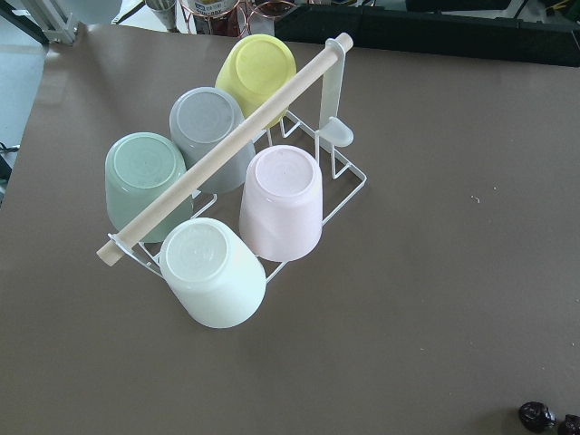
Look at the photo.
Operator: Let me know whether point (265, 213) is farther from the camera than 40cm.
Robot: Nope
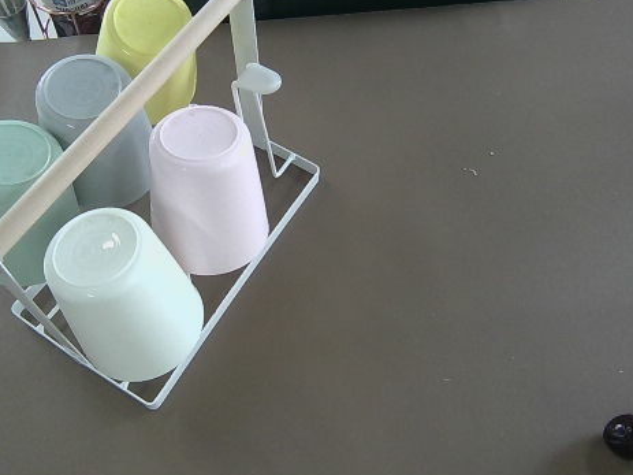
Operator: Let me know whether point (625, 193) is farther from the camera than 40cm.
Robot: Yep
